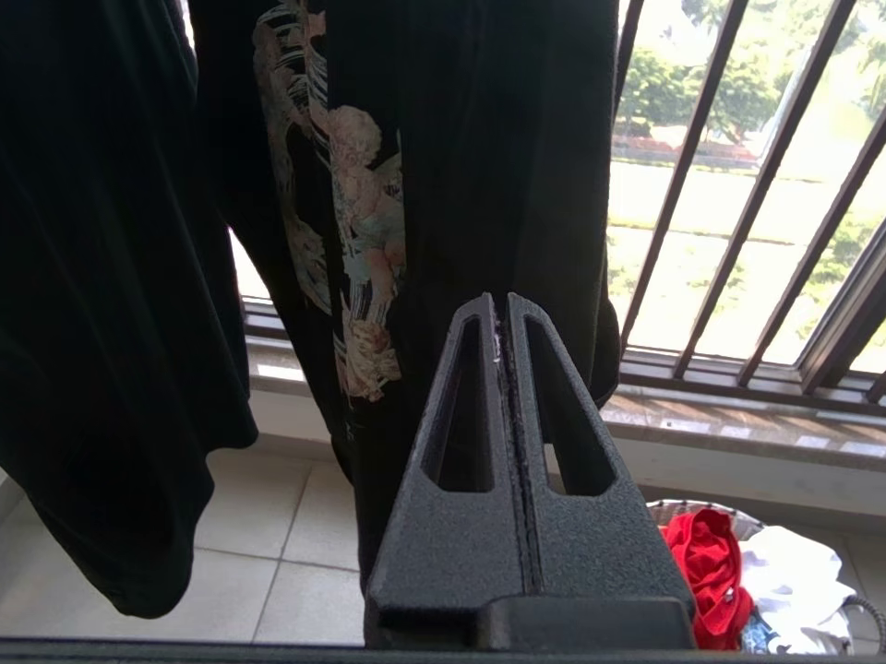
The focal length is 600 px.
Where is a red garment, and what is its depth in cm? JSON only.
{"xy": [700, 540], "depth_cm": 87.5}
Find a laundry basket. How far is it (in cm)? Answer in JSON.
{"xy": [742, 517], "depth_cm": 95.0}
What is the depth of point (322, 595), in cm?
118.4
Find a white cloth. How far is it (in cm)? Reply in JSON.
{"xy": [796, 588], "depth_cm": 85.0}
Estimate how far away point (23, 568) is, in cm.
119.5
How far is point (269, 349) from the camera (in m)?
1.277
